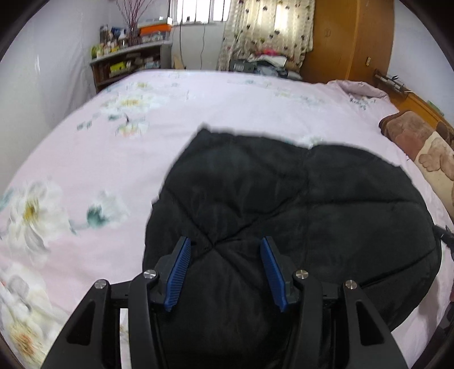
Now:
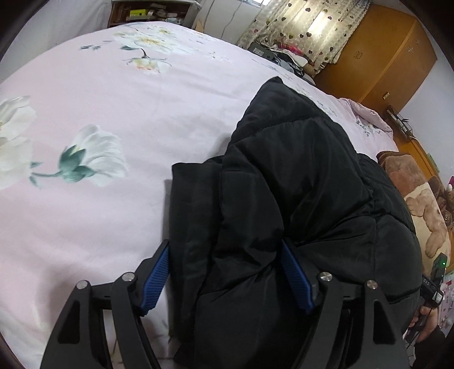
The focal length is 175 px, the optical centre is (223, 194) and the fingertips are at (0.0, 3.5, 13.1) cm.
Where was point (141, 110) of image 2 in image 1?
[131, 171]
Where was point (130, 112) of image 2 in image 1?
[124, 175]
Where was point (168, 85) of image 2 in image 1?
[149, 143]
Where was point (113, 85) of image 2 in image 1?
[109, 157]
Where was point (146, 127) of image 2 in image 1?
[137, 182]
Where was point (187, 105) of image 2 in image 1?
[163, 157]
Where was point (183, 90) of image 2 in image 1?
[159, 145]
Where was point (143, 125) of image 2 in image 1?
[134, 182]
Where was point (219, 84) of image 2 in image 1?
[189, 127]
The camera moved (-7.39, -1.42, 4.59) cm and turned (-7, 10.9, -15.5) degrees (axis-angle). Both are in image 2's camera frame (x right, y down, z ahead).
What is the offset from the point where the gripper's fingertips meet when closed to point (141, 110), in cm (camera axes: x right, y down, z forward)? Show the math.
Same point in image 1: (131, 171)
Lens distortion: significant, but it mostly cancels in the depth
With the camera's turn undone = (131, 171) rotated by (7, -10.9, 15.5) degrees = (94, 111)
Parallax in x = 94 − 141 = -47 px
Pixels from centre = 94 − 223 = -129 px
Depth = (focal length × move right − pixels from centre × move ahead) / parallax = (175 × (-7.39) − (-129) × 4.59) / (-47) = (-1293.25 − (-592.11)) / (-47) = -701.14 / (-47) = 14.9 cm
Right of the camera ≈ -8.3 cm
Down from the camera ≈ -8.5 cm
From the fingertips = (right, down, depth) − fingertips = (-8.3, -8.5, 14.9) − (0.0, 3.5, 13.1) = (-8.3, -12.0, 1.8) cm
Between the fingers? no
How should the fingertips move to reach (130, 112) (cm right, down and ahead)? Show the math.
Same point in image 1: (124, 175)
Lens distortion: significant, but it mostly cancels in the depth
With the camera's turn undone = (124, 175) rotated by (7, -10.9, 15.5) degrees = (84, 113)
Parallax in x = 84 − 130 = -46 px
Pixels from centre = 84 − 223 = -139 px
Depth = (focal length × move right − pixels from centre × move ahead) / parallax = (175 × (-7.39) − (-139) × 4.59) / (-46) = (-1293.25 − (-638.01)) / (-46) = -655.24 / (-46) = 14.2 cm
Right of the camera ≈ -9.2 cm
Down from the camera ≈ -8.1 cm
From the fingertips = (right, down, depth) − fingertips = (-9.2, -8.1, 14.2) − (0.0, 3.5, 13.1) = (-9.2, -11.6, 1.1) cm
Between the fingers? no
